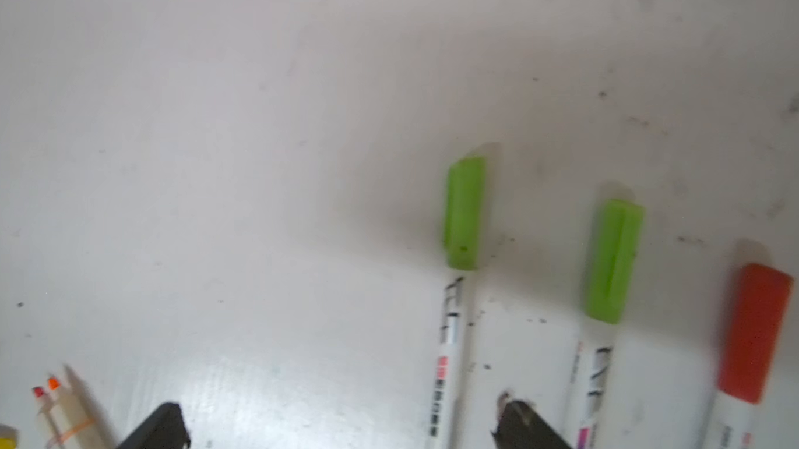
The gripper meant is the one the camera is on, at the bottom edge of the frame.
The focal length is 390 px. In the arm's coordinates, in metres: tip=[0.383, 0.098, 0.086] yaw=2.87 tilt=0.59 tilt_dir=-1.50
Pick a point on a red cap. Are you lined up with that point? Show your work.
Red cap: pixel (752, 335)
Spot straight below the gripper: (377, 343)
Gap right in the image ≈ 0.126 m
Gap up in the image ≈ 0.011 m
Image right, in the arm's axes = (cos(yaw), sin(yaw)) = (cos(2.87), sin(2.87)) = (-0.963, 0.268)
Image up, in the arm's axes = (-sin(yaw), cos(yaw)) = (-0.268, -0.963)
Move = gap right · image right + gap up · image up = 0.126 · (-0.963, 0.268) + 0.011 · (-0.268, -0.963) = (-0.124, 0.023) m
Goal = tip + move = (0.383, 0.098) + (-0.124, 0.023) = (0.259, 0.121) m
Length of the move = √((-0.124)² + 0.023²) = 0.126 m
Lined up (within 0.02 m)? 0.126 ≥ 0.02, so no
